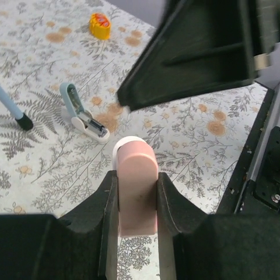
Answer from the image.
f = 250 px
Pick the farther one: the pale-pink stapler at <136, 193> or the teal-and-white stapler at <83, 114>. the teal-and-white stapler
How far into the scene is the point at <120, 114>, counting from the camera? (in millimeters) 467 mm
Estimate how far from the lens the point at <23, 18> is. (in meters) 0.585 m
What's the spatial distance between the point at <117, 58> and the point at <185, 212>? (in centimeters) 53.1 cm
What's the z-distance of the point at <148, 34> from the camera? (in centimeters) 66.3 cm
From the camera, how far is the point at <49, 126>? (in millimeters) 417 mm
